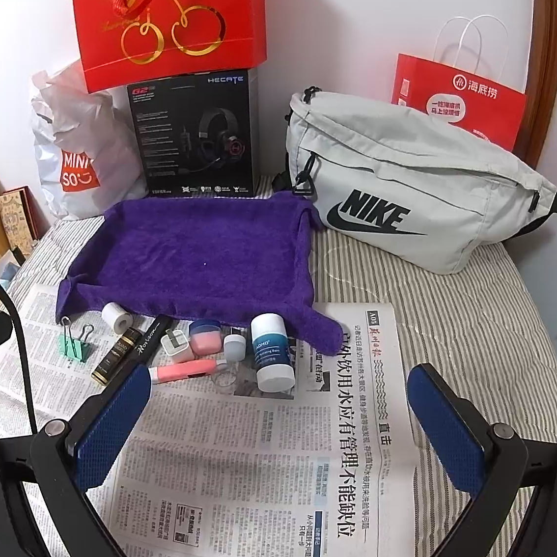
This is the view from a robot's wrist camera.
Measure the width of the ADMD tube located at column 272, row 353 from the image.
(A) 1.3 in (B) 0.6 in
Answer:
A
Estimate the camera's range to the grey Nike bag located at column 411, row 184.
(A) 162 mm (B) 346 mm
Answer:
B
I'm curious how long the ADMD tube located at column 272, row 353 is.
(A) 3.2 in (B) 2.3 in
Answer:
A
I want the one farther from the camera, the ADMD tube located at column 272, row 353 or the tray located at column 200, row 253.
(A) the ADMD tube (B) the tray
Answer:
B
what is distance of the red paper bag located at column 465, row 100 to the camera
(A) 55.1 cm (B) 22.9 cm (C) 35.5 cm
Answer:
C
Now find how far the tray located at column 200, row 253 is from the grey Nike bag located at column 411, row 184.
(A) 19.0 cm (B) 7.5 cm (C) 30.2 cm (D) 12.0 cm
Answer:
C
